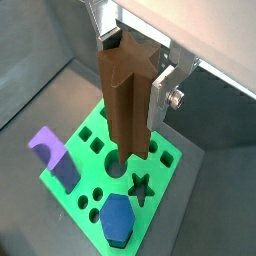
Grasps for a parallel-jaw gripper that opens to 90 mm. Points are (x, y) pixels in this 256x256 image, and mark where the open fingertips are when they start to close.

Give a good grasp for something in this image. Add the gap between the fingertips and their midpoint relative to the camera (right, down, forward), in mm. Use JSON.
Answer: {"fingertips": [[94, 223], [140, 216]], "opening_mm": 70, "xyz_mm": [-11, 106, 238]}

